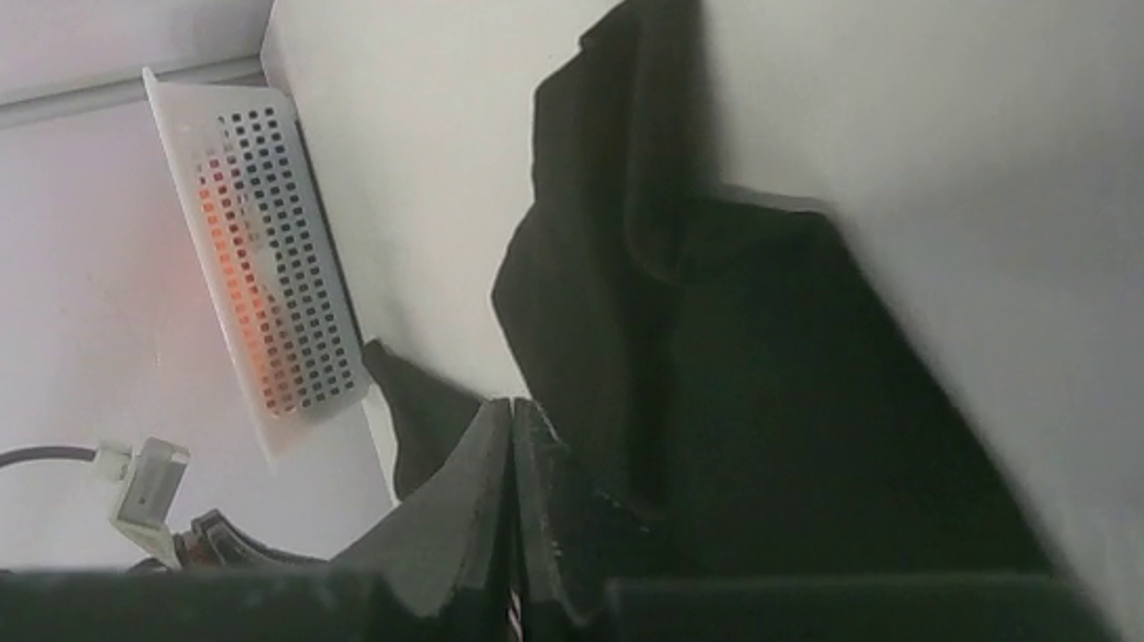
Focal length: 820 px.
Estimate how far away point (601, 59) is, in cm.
17.3
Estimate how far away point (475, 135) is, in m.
0.299
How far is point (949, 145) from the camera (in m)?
0.116
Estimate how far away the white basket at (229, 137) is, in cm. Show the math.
Real size ≈ 28.6 cm
Edges: (215, 86), (318, 421)
Size in the image = √((318 - 215)² + (421 - 86)²) = 350 px
Distance = focal length × real size / size in the image = 820 × 28.6 / 350 = 67.0 cm
